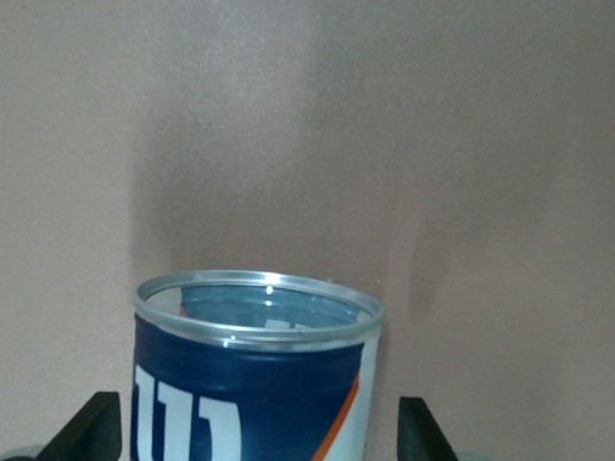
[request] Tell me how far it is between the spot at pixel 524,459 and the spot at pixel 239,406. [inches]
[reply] 5.4 in
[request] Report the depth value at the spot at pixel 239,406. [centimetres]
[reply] 11.0 cm
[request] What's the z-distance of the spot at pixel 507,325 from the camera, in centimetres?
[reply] 18.2 cm
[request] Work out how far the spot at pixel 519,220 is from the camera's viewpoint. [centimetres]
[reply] 17.8 cm
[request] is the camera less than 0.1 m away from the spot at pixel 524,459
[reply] no
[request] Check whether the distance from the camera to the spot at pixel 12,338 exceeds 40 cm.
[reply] no
